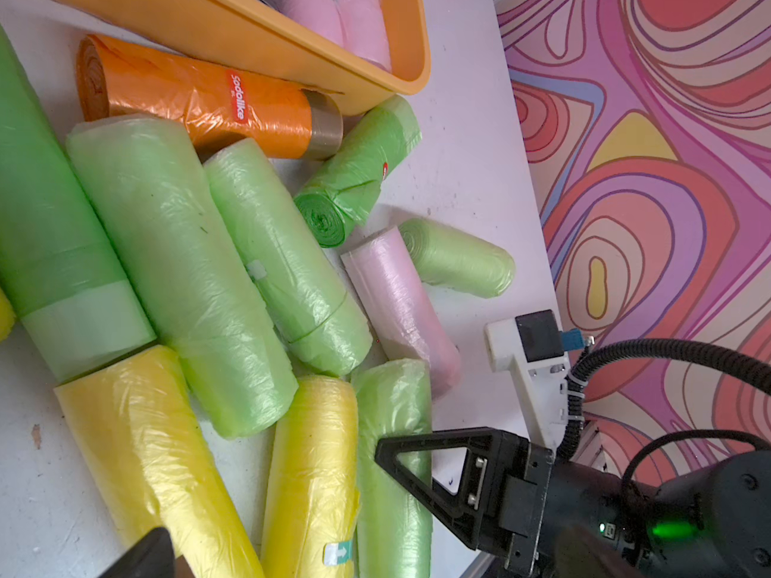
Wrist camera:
Is the statement 'the yellow roll seen at (171, 482) is to the right of the gripper, as the camera sees it' false or true?
False
Panning which way, left or right, would be a mistake if you want the orange-yellow storage box seen at (220, 29) centred in the shot?
Right
